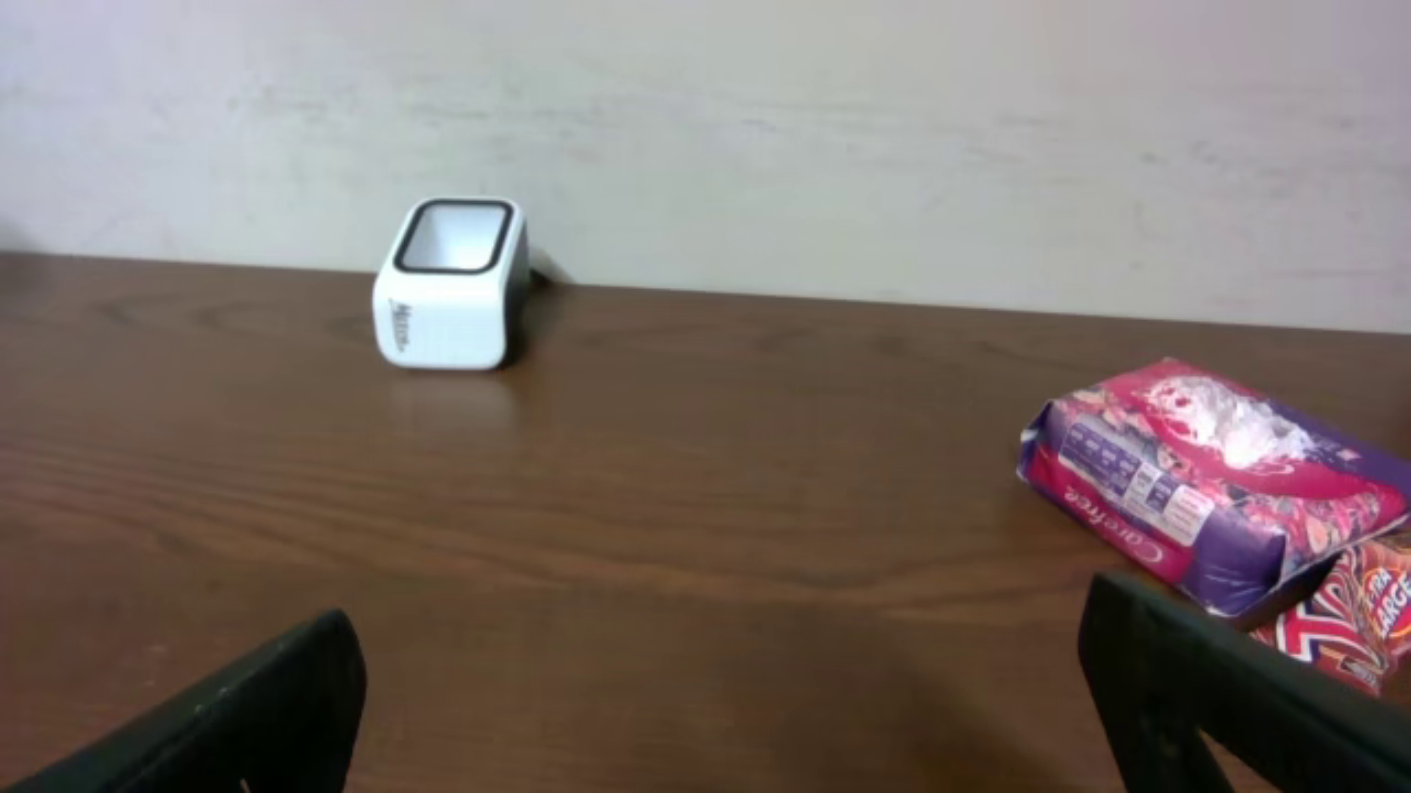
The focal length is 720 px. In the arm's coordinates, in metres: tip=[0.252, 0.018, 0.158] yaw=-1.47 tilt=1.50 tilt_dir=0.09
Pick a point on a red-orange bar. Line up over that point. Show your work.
Red-orange bar: pixel (1356, 606)
Spot straight below the gripper: below the picture
Error right in the picture ≈ 0.260 m
Error up in the picture ≈ 0.137 m
Picture right, in the arm's axes = (cos(yaw), sin(yaw)) = (cos(-1.47), sin(-1.47)) = (0.101, -0.995)
Picture up, in the arm's axes = (-sin(yaw), cos(yaw)) = (0.995, 0.101)
Move = error right · picture right + error up · picture up = 0.260 · (0.101, -0.995) + 0.137 · (0.995, 0.101) = (0.163, -0.245) m
Goal = tip + move = (0.252, 0.018) + (0.163, -0.245) = (0.415, -0.227) m
Length of the move = √(0.163² + (-0.245)²) = 0.294 m
Lined up before the move (within 0.02 m)? 0.294 ≥ 0.02, so no
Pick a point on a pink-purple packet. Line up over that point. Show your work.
Pink-purple packet: pixel (1222, 476)
Spot straight below the gripper: below the picture
Error right in the picture ≈ 0.232 m
Error up in the picture ≈ 0.189 m
Picture right, in the arm's axes = (cos(yaw), sin(yaw)) = (cos(-1.47), sin(-1.47)) = (0.101, -0.995)
Picture up, in the arm's axes = (-sin(yaw), cos(yaw)) = (0.995, 0.101)
Move = error right · picture right + error up · picture up = 0.232 · (0.101, -0.995) + 0.189 · (0.995, 0.101) = (0.211, -0.212) m
Goal = tip + move = (0.252, 0.018) + (0.211, -0.212) = (0.463, -0.194) m
Length of the move = √(0.211² + (-0.212)²) = 0.299 m
Lined up before the move (within 0.02 m)? 0.299 ≥ 0.02, so no
